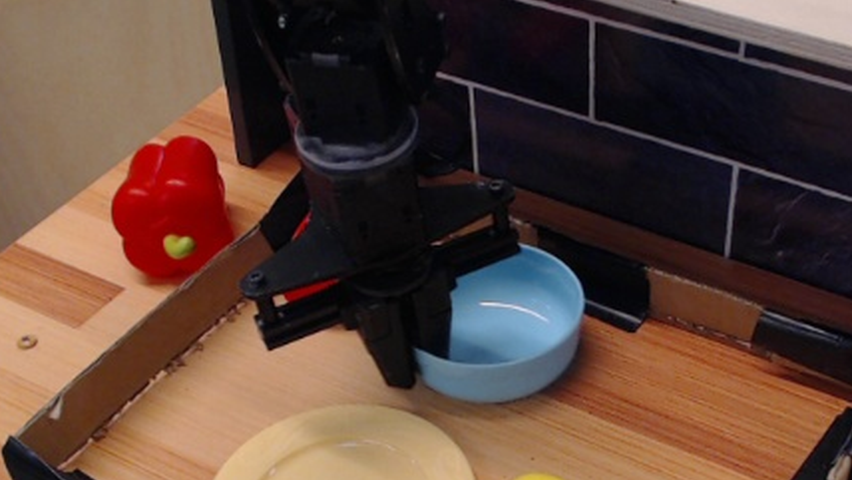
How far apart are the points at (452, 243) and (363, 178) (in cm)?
7.0
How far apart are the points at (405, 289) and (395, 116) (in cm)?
7.7
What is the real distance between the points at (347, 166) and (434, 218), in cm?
5.6
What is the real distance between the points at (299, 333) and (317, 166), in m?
0.073
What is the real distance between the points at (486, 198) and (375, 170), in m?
0.063
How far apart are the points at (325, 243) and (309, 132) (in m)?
0.051
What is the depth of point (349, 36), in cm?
36.9
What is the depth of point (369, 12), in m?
0.349
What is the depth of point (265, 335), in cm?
42.9
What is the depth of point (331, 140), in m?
0.386
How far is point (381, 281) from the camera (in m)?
0.439
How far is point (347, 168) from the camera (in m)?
0.382
